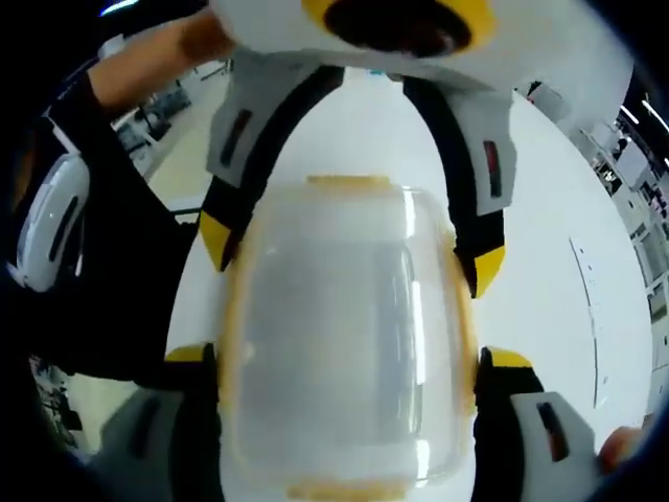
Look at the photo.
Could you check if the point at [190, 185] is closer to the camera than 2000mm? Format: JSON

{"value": true}

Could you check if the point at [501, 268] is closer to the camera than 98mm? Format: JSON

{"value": false}

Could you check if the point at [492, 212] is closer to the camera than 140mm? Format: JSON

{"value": true}

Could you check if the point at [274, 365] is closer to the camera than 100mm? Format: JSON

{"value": false}

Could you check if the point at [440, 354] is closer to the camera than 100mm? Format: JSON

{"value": false}

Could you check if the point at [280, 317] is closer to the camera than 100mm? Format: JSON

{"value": false}

